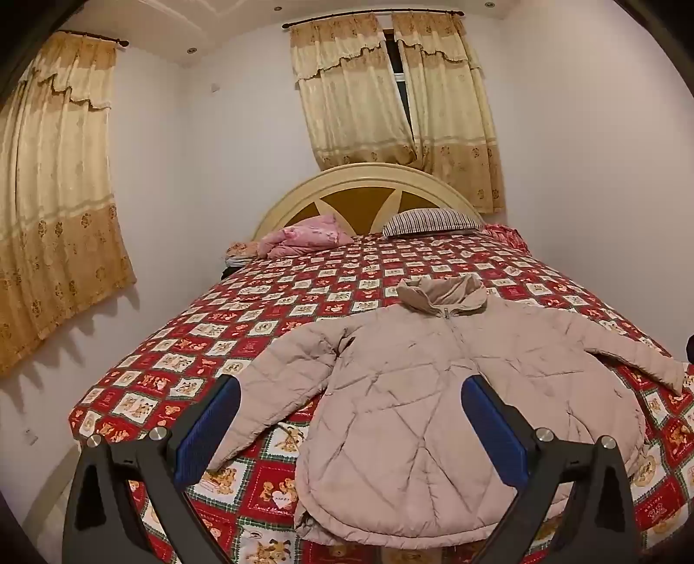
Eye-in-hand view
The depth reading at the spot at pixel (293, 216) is 200 cm.
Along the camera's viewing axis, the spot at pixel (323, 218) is 186 cm out.
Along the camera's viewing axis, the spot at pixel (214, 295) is 112 cm out.
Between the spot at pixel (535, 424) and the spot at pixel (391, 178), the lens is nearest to the spot at pixel (535, 424).
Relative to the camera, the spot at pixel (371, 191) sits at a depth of 186 cm.
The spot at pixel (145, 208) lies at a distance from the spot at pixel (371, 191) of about 172 cm.
